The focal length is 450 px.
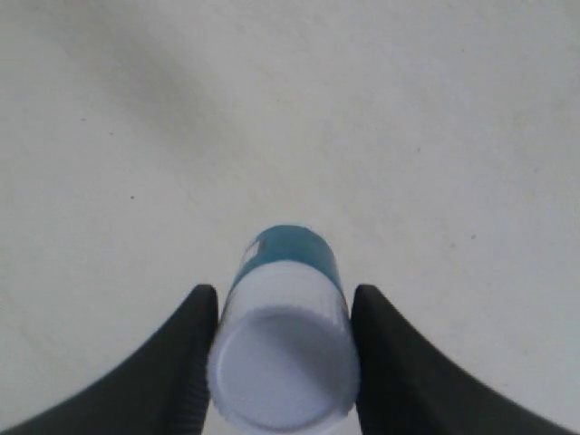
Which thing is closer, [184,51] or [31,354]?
[184,51]

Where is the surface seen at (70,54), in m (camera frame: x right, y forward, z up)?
(-0.096, 0.198, 0.064)

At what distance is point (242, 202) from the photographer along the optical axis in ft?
0.682

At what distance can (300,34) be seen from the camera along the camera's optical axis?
193mm

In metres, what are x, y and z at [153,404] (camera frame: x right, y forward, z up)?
(-0.020, 0.066, -0.030)

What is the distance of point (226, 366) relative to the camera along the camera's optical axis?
0.090 m

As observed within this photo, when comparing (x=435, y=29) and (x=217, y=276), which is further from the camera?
(x=217, y=276)

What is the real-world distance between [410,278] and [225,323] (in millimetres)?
138

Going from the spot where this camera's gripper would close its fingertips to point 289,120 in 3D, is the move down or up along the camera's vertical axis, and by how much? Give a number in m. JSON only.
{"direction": "up", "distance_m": 0.067}

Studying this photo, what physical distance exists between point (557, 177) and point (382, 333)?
152mm

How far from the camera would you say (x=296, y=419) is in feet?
0.306

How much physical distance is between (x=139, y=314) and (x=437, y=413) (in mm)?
183

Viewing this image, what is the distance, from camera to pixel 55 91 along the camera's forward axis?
0.661ft

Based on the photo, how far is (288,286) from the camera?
9.4 centimetres

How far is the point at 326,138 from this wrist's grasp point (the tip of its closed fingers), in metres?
0.102

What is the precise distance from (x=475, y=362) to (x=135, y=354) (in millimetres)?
185

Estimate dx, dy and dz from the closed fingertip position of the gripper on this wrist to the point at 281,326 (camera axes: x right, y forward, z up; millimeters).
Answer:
(-1, -31, 7)

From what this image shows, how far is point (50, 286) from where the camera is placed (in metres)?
0.219

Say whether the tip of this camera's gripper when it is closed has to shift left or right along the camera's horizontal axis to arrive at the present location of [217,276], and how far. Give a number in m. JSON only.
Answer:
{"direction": "left", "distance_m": 0.033}

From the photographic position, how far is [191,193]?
0.208m

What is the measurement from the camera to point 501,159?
0.653ft

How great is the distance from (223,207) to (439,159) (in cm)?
10.0

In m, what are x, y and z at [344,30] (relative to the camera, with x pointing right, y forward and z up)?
(0.024, 0.192, 0.072)

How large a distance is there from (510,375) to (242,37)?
201 mm
